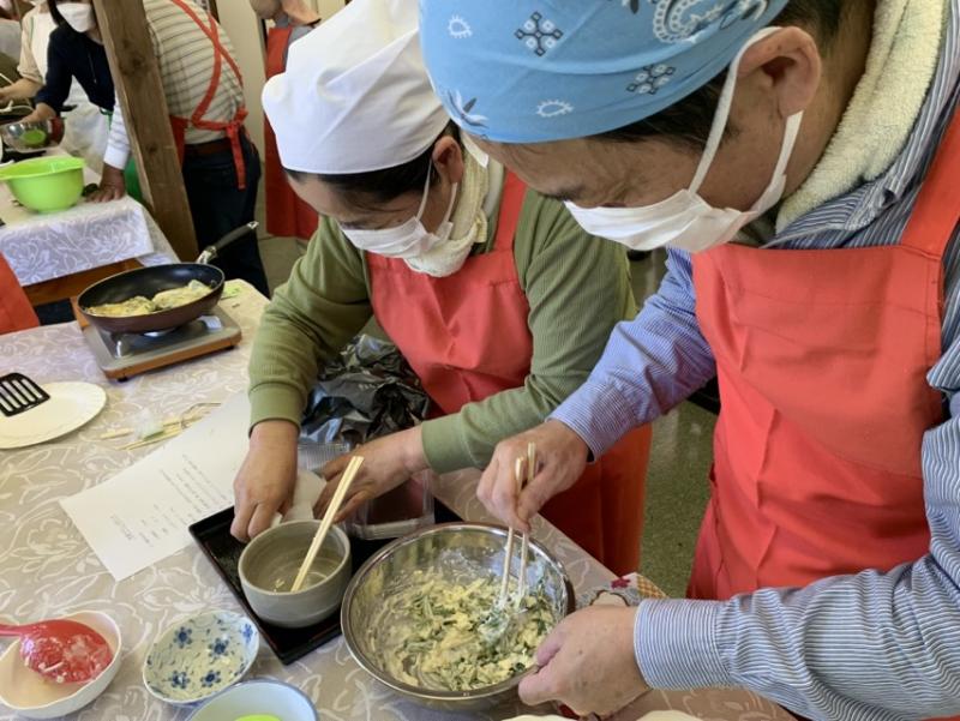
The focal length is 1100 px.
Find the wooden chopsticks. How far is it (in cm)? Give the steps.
Location: (508, 562)
Endpoints: (515, 606), (528, 443)
Apparent size = sqrt((528 - 515)^2 + (606 - 443)^2) = 164 px
Real size ≈ 17.3 cm
Depth = focal length * real size / apparent size = 1100 * 17.3 / 164 = 116.0 cm
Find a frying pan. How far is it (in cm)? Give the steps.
Location: (159, 283)
Endpoints: (87, 319), (255, 230)
Apparent size = sqrt((255 - 87)^2 + (319 - 230)^2) = 190 px
Real size ≈ 31.0 cm
Depth = focal length * real size / apparent size = 1100 * 31.0 / 190 = 179.5 cm
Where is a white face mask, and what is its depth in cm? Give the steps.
Location: (687, 203)
Endpoints: (627, 246), (802, 114)
Apparent size = sqrt((802 - 627)^2 + (246 - 114)^2) = 219 px
Real size ≈ 18.8 cm
Depth = focal length * real size / apparent size = 1100 * 18.8 / 219 = 94.4 cm
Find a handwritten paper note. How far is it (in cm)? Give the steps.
Location: (163, 492)
Endpoints: (94, 550), (247, 420)
Apparent size = sqrt((247 - 94)^2 + (550 - 420)^2) = 201 px
Real size ≈ 24.6 cm
Depth = focal length * real size / apparent size = 1100 * 24.6 / 201 = 134.6 cm
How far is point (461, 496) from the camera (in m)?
1.324
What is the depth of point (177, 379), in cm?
162.6
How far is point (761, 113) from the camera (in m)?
0.857
